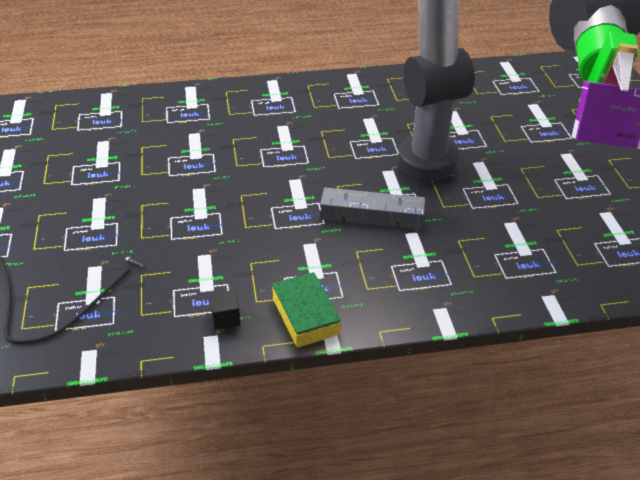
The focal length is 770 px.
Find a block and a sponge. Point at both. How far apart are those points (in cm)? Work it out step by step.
Block: at (225, 309), depth ≈ 115.6 cm
Sponge: at (306, 309), depth ≈ 116.4 cm
Difference across the image ≈ 12.1 cm
Depth difference = 116.4 - 115.6 = 0.8 cm
Distance = √(difference across the image² + depth difference²) = √(12.1² + 0.8²) = 12.1 cm
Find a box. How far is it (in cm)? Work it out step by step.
Pixel: (372, 208)
Edges: (321, 203), (423, 213)
Size in the image = √((423 - 321)² + (213 - 203)²) = 102 px
Real size ≈ 17.6 cm
Distance = focal length · real size / size in the image = 770 · 17.6 / 102 = 132.9 cm
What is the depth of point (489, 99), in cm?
166.2
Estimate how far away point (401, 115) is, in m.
1.61
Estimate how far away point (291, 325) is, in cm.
115.0
